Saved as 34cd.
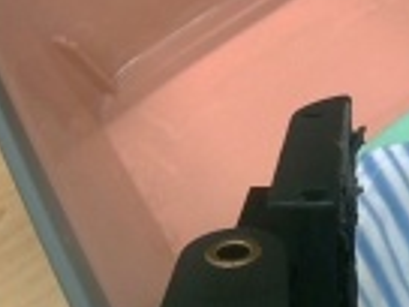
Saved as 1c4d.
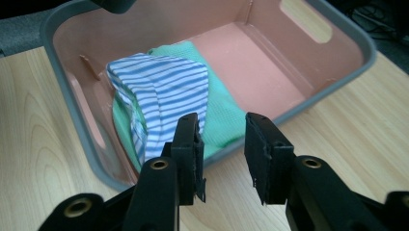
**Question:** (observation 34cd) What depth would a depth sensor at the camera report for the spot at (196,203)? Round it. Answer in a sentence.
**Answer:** It's about 0.26 m away.

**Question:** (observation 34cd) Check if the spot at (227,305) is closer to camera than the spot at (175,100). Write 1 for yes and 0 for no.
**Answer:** 1

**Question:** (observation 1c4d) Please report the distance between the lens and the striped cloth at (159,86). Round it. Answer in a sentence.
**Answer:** It's 0.23 m away.

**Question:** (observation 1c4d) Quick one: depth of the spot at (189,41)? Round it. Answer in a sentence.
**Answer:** It's roughly 0.27 m from the lens.

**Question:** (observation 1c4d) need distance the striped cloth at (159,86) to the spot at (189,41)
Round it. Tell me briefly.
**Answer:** ~0.08 m

